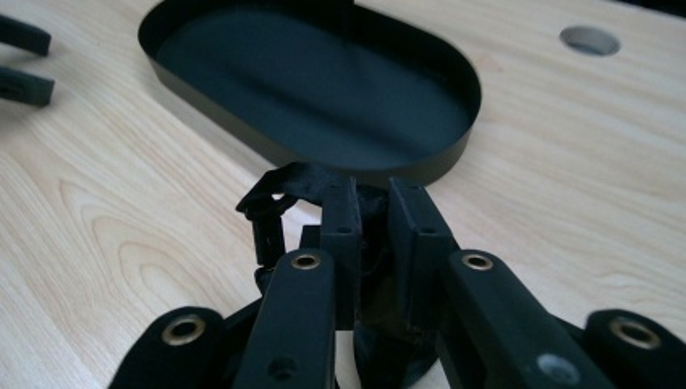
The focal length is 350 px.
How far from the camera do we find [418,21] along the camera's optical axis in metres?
0.338

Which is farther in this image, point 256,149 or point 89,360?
point 256,149

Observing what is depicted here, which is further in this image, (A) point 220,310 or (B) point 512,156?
(B) point 512,156

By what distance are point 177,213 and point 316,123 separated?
0.111 m

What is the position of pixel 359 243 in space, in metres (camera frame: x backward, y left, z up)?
(-0.080, -0.004, -0.011)

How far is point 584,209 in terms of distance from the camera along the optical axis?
20.8cm

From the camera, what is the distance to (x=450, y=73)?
267 mm

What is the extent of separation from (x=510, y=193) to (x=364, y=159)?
0.093 m

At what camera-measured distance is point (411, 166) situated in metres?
0.193

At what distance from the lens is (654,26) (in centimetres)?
32.4

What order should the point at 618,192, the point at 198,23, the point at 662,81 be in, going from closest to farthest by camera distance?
1. the point at 618,192
2. the point at 662,81
3. the point at 198,23

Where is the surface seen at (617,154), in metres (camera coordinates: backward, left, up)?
(-0.233, -0.185, 0.027)

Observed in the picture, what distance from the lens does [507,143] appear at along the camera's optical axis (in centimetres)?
24.1

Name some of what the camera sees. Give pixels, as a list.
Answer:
- black linked band (271, 211)

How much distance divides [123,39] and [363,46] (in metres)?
0.230

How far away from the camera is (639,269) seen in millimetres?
185

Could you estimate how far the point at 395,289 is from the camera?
0.314ft

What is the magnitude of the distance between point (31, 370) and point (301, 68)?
0.834ft
